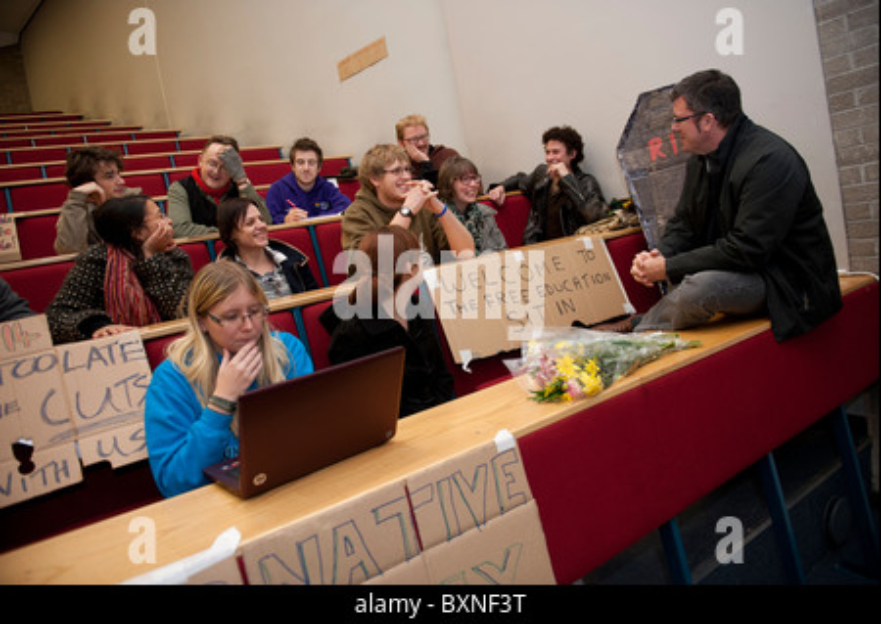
Relative to the camera, the man sitting on desk sits at a depth of 8.8 ft.
In terms of distance to the camera, between the spot at pixel (827, 124) and the man's jeans the larger belongs to the spot at pixel (827, 124).
How much farther the cardboard protest sign at (523, 294) is than the bouquet of flowers at (586, 360) from the camera: 2.8 ft.
The z-distance from the camera to the spot at pixel (143, 339) is 8.3 ft.
The woman with dark hair at (390, 317) is at a depth of 8.5 ft.
